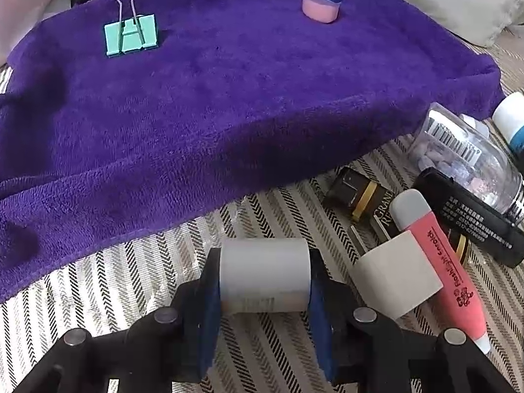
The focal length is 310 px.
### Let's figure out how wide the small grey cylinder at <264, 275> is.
About 3.0 cm.

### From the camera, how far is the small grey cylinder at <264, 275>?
About 9.7 cm.

